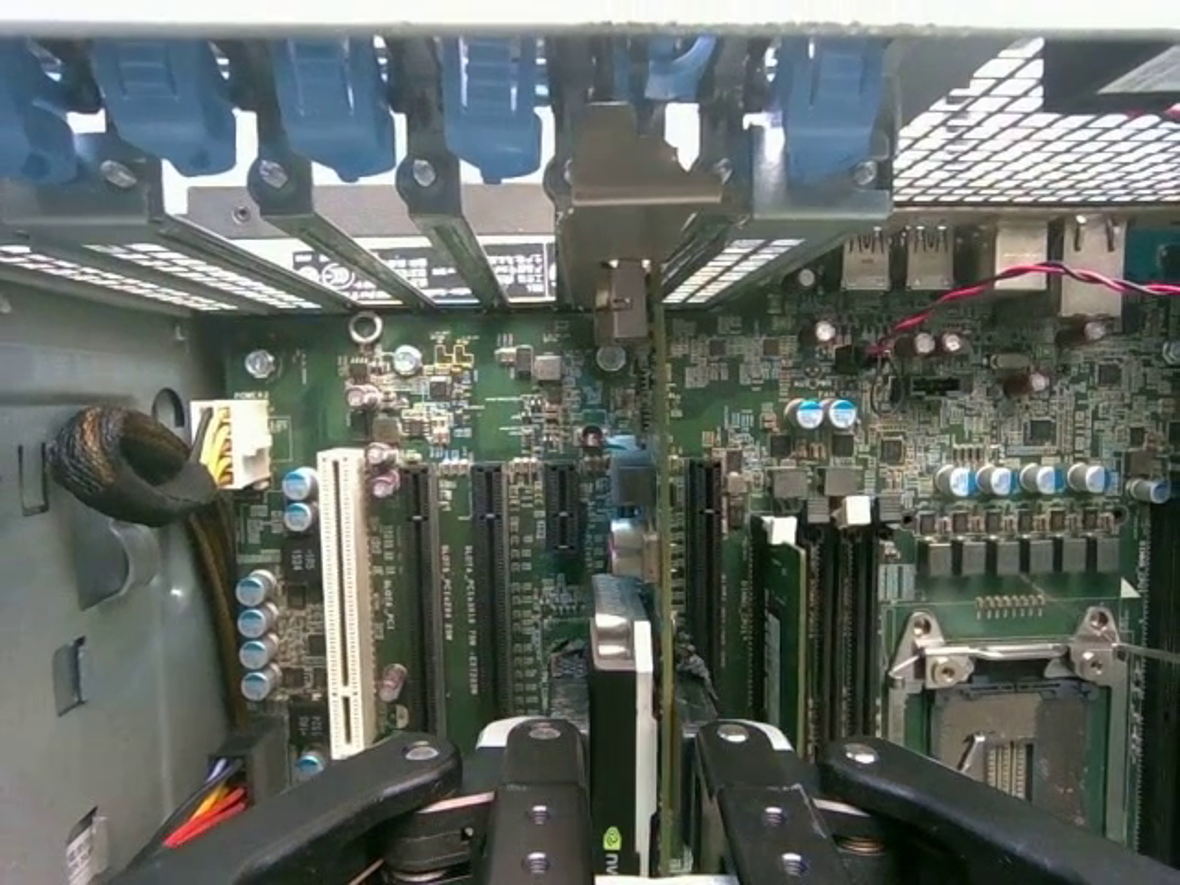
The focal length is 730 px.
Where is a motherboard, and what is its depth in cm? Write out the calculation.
Position in the image: (911, 552)
Edges: (244, 490), (1147, 560)
Size in pixels = √((1147 - 244)² + (560 - 490)²) = 906 px
Real size ≈ 27.2 cm
Distance = focal length × real size / size in pixels = 730 × 27.2 / 906 = 21.9 cm
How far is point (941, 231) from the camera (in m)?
0.194
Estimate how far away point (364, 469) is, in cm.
20.3
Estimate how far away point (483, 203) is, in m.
0.209
